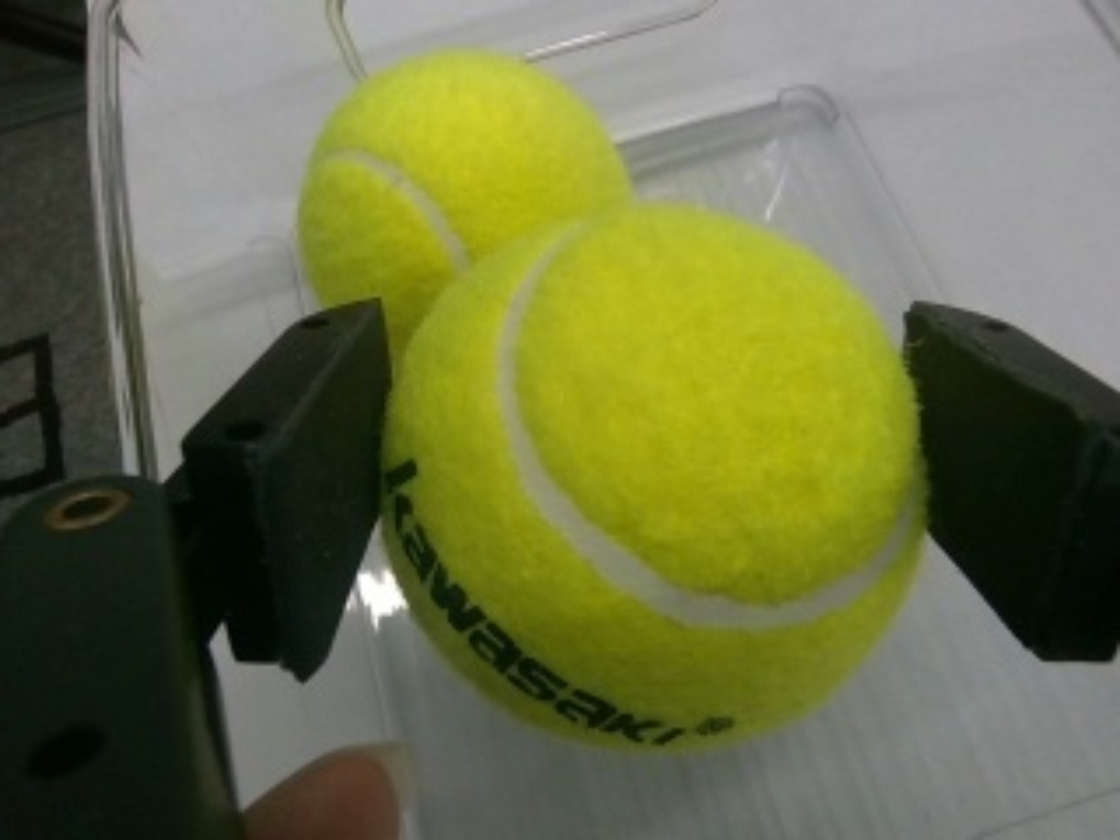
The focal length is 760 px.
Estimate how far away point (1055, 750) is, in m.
0.150
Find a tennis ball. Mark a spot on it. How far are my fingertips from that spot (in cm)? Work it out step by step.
Where the fingertips would meet: pixel (628, 387), depth ≈ 10.8 cm
Tennis ball: pixel (652, 477), depth ≈ 7.8 cm
Ahead = object depth - fingertip depth = 7.8 - 10.8 = -3.0 cm
Right of the fingertips ≈ 0.1 cm
Down from the fingertips ≈ 1.0 cm
Total distance = sqrt(ahead^2 + right^2 + down^2) = sqrt((-3.0)^2 + 0.1^2 + 1.0^2) = 3.2 cm
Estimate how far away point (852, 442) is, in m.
0.083
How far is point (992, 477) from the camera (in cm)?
8.9
